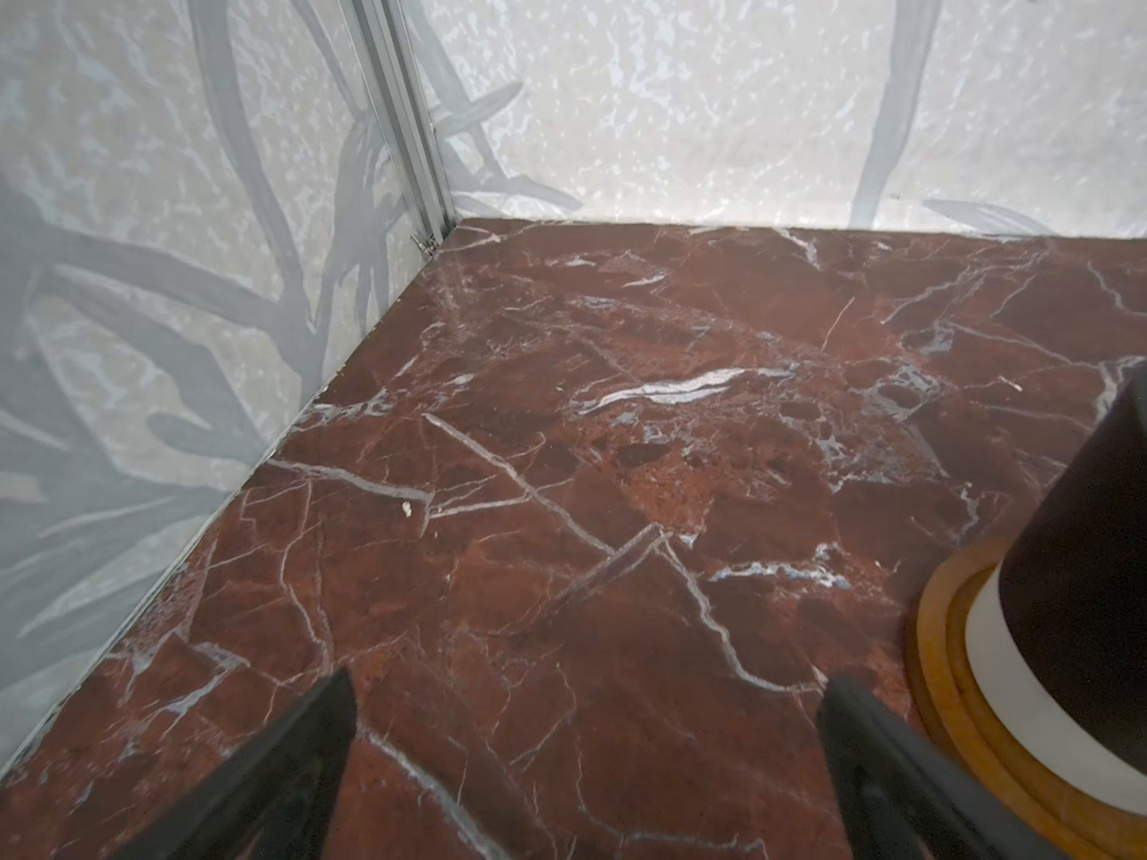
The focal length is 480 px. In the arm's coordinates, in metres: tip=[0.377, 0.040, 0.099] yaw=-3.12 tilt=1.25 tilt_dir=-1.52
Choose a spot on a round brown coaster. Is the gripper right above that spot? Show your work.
Round brown coaster: pixel (1092, 831)
Spot straight below the gripper: (608, 804)
Gap right in the image ≈ 0.139 m
Gap up in the image ≈ -0.011 m
Image right, in the arm's axes = (cos(yaw), sin(yaw)) = (cos(-3.12), sin(-3.12)) = (-1.000, -0.022)
Image up, in the arm's axes = (-sin(yaw), cos(yaw)) = (0.022, -1.000)
Move = gap right × image right + gap up × image up = 0.139 × (-1.000, -0.022) + (-0.011) × (0.022, -1.000) = (-0.139, 0.008) m
New position = tip + move = (0.377, 0.040) + (-0.139, 0.008) = (0.238, 0.048) m
Distance to move = √((-0.139)² + 0.008²) = 0.139 m
Lined up (within 0.02 m)? 0.139 ≥ 0.02, so no
